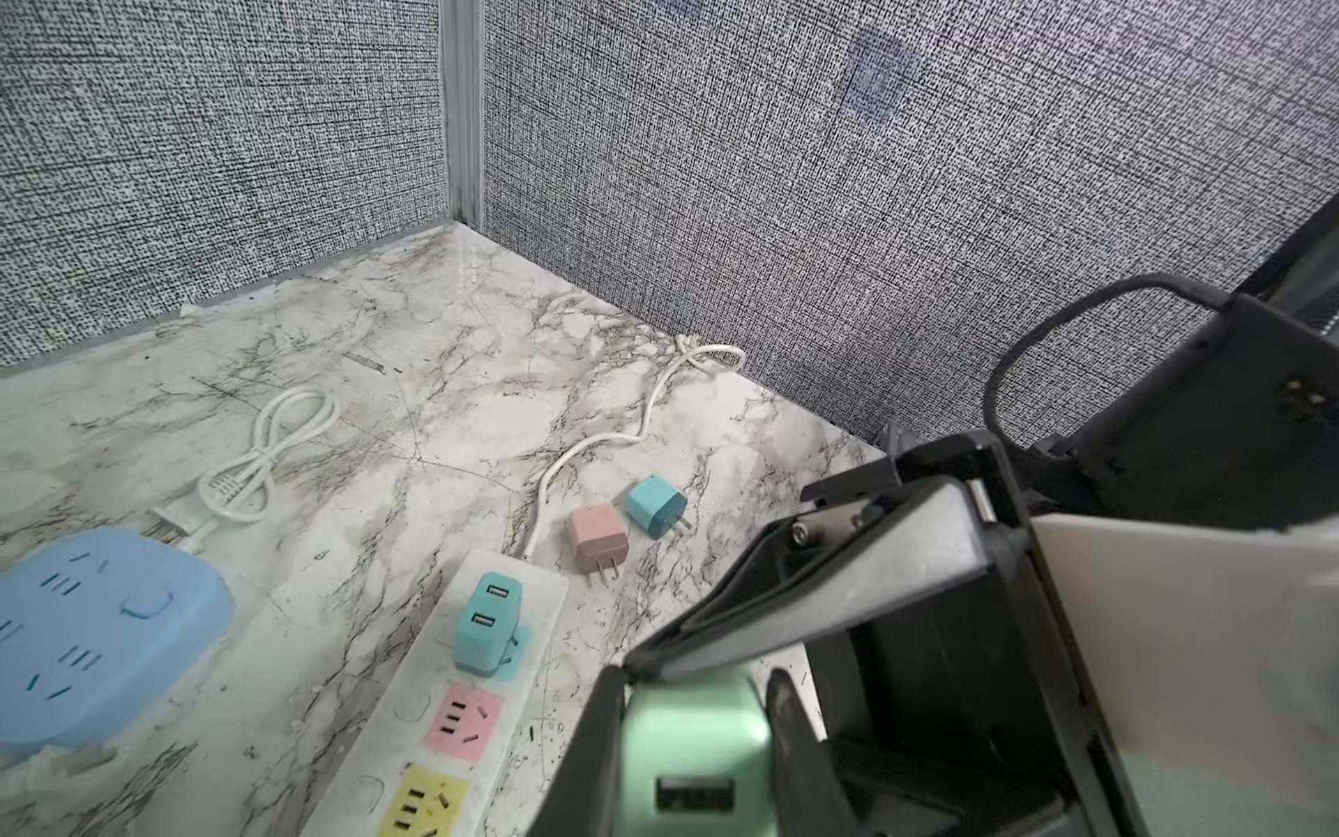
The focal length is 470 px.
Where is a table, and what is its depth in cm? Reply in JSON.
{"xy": [363, 404], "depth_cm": 42.0}
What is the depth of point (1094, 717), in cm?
10.4
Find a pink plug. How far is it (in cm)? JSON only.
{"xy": [599, 541], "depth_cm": 37.9}
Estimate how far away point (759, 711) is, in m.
0.077
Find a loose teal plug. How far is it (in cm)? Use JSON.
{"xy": [657, 507], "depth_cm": 42.0}
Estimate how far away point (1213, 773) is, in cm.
8.9
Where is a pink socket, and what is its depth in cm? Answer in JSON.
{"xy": [462, 715], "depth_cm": 26.8}
